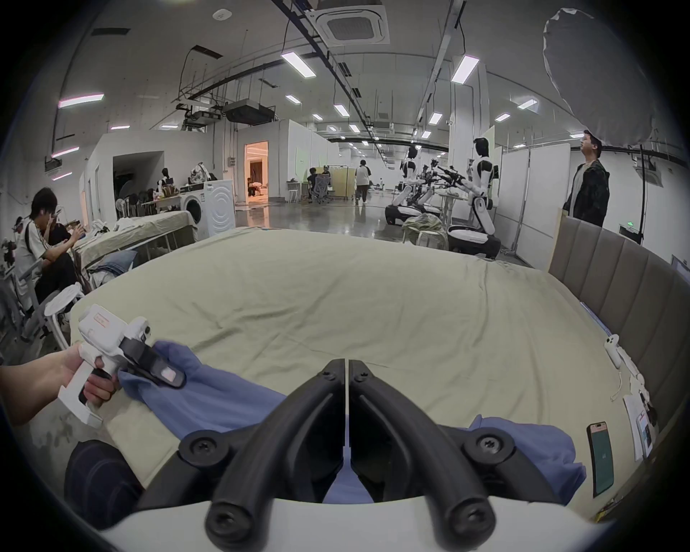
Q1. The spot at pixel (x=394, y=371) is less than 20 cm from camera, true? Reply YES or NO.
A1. NO.

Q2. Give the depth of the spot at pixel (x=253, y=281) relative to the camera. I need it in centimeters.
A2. About 55.9 cm.

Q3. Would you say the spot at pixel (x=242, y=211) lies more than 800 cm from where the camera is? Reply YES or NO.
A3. NO.

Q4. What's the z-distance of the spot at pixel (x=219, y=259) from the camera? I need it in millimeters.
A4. About 705 mm.

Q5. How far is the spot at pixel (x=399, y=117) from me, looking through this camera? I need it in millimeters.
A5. About 6542 mm.

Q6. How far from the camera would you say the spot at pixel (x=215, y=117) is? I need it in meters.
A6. About 4.662 m.

